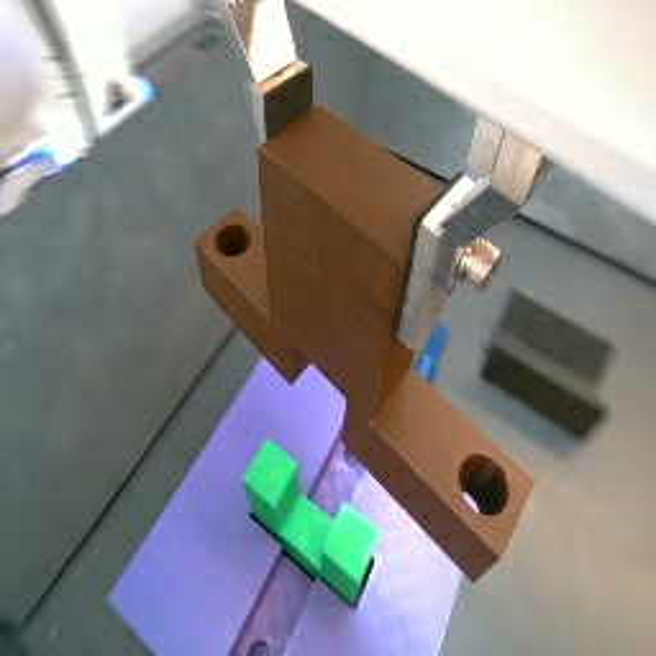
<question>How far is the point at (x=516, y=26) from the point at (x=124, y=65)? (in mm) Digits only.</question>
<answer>620</answer>
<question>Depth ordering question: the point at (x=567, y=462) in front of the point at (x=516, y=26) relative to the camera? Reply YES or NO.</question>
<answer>NO</answer>
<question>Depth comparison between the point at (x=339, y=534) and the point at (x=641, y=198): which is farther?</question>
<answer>point at (x=339, y=534)</answer>
